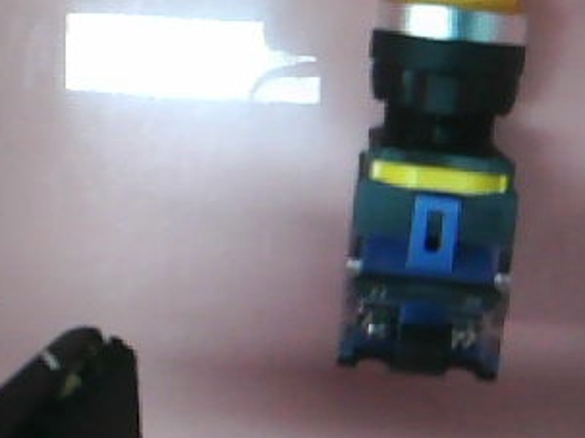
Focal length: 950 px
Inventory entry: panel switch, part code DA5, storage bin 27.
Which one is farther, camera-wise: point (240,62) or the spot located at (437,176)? Depth comparison of point (240,62) and the spot located at (437,176): the farther is point (240,62).
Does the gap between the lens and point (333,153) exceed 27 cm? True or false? false
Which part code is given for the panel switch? DA5
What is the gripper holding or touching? Nothing that can be seen
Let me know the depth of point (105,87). Point (105,87) is at a depth of 20.1 cm.
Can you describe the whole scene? A dark electrical component with yellow and blue parts lies on a smooth, pinkish surface at the right. A bright white reflection shines at the upper left, and a dark gripper finger pokes in at the lower left corner. The image is somewhat blurry.
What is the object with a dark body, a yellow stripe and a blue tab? It looks like an electrical push-button or selector switch with a contact block attached.
